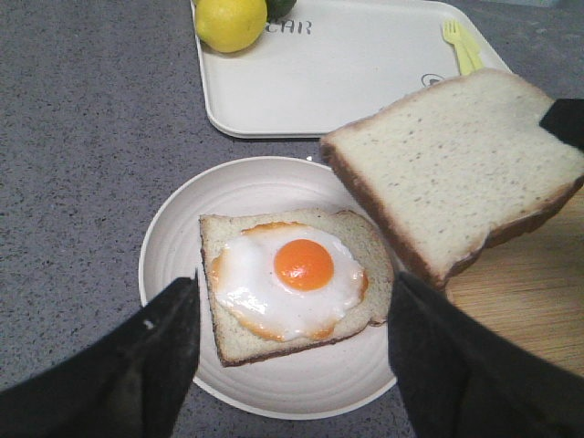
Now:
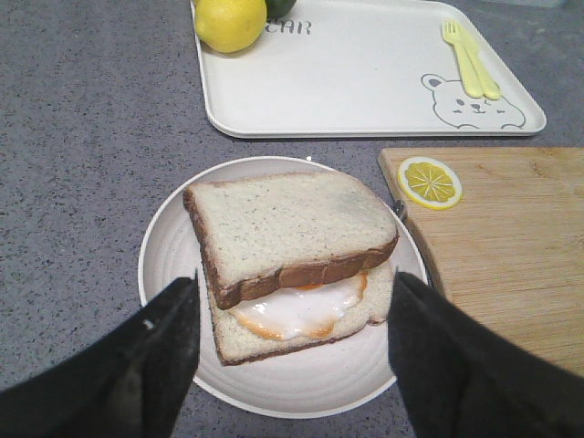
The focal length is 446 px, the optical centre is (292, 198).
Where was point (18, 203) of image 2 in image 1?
[18, 204]
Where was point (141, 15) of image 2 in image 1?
[141, 14]
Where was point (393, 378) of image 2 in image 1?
[394, 379]
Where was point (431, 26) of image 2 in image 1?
[431, 25]
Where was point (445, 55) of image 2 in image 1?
[446, 55]
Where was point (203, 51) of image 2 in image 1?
[204, 51]
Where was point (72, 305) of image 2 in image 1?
[72, 305]
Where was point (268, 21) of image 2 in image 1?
[269, 21]
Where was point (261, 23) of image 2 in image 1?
[261, 23]
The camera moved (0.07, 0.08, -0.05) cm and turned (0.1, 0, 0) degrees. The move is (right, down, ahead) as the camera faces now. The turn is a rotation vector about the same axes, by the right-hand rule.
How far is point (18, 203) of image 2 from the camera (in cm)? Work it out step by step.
Match in image 1: (18, 204)
Lens distortion: small
Without the rotation = (18, 204) rotated by (-0.1, 0, 0) degrees = (18, 205)
Shift in y = 205 - 203 = 2 px, too small to triangulate
Depth ≈ 32.7 cm
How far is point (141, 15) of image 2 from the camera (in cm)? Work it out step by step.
Match in image 1: (141, 14)
Lens distortion: small
Without the rotation = (141, 14) rotated by (-0.1, 0, 0) degrees = (141, 15)
Shift in x = 141 - 141 = 0 px, too small to triangulate
Depth ≈ 50.7 cm
